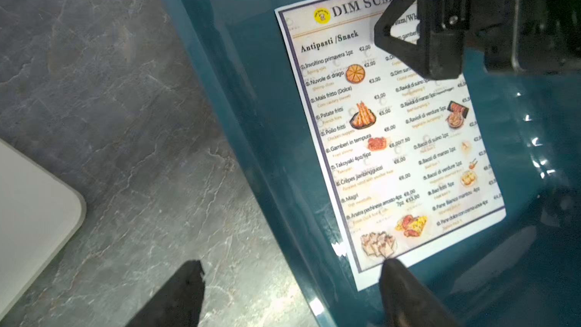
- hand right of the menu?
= no
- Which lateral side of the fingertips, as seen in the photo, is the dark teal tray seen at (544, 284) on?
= right
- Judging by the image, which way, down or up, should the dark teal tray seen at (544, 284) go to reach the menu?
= up
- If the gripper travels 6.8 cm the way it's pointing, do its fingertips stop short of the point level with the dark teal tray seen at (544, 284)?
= no
